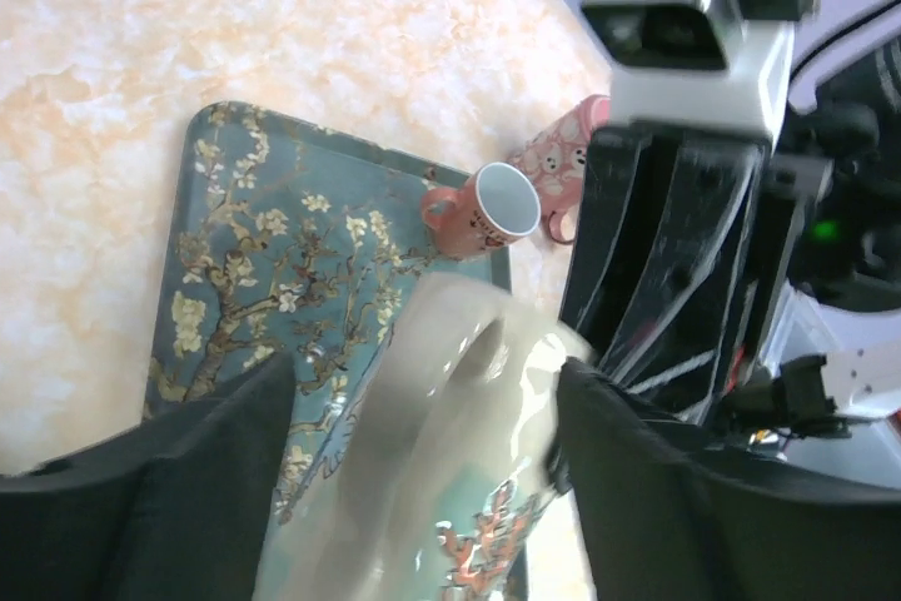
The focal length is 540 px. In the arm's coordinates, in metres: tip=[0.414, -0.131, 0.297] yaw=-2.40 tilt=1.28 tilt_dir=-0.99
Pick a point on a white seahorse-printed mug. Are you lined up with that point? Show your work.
White seahorse-printed mug: pixel (413, 529)
Spot straight below the gripper: (408, 376)
Error right in the image ≈ 0.011 m
Error up in the image ≈ -0.041 m
Image right, in the arm's axes = (cos(yaw), sin(yaw)) = (cos(-2.40), sin(-2.40)) = (-0.737, -0.675)
Image up, in the arm's axes = (-sin(yaw), cos(yaw)) = (0.675, -0.737)
Move = error right × image right + error up × image up = 0.011 × (-0.737, -0.675) + (-0.041) × (0.675, -0.737) = (-0.036, 0.023) m
New position = tip + move = (0.414, -0.131) + (-0.036, 0.023) = (0.378, -0.108) m
Distance to move = √((-0.036)² + 0.023²) = 0.043 m
Lined up (within 0.02 m)? 0.043 ≥ 0.02, so no
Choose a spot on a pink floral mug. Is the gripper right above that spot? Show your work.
Pink floral mug: pixel (549, 159)
Spot straight below the gripper: (408, 376)
Error right in the image ≈ 0.259 m
Error up in the image ≈ 0.294 m
Image right, in the arm's axes = (cos(yaw), sin(yaw)) = (cos(-2.40), sin(-2.40)) = (-0.737, -0.675)
Image up, in the arm's axes = (-sin(yaw), cos(yaw)) = (0.675, -0.737)
Move = error right × image right + error up × image up = 0.259 × (-0.737, -0.675) + 0.294 × (0.675, -0.737) = (0.008, -0.392) m
New position = tip + move = (0.414, -0.131) + (0.008, -0.392) = (0.422, -0.523) m
Distance to move = √(0.008² + (-0.392)²) = 0.392 m
Lined up (within 0.02 m)? 0.392 ≥ 0.02, so no
